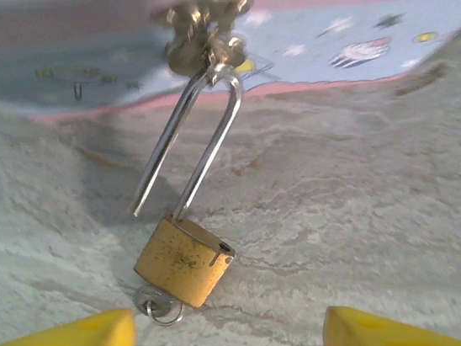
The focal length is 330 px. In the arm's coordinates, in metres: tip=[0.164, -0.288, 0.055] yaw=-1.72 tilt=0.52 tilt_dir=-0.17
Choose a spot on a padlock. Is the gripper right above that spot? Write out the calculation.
Padlock: pixel (186, 263)
Spot straight below the gripper: (226, 296)
Offset right in the picture ~ -0.014 m
Offset up in the picture ~ 0.015 m
Picture right, in the arm's axes = (cos(yaw), sin(yaw)) = (cos(-1.72), sin(-1.72)) = (-0.149, -0.989)
Picture up, in the arm's axes = (-sin(yaw), cos(yaw)) = (0.989, -0.149)
Move = offset right * picture right + offset up * picture up = -0.014 * (-0.149, -0.989) + 0.015 * (0.989, -0.149) = (0.017, 0.012) m
Goal = tip + move = (0.164, -0.288) + (0.017, 0.012) = (0.181, -0.276) m
Distance to move = sqrt(0.017**2 + 0.012**2) = 0.021 m
Lined up (within 0.02 m)? 0.021 >= 0.02, so no
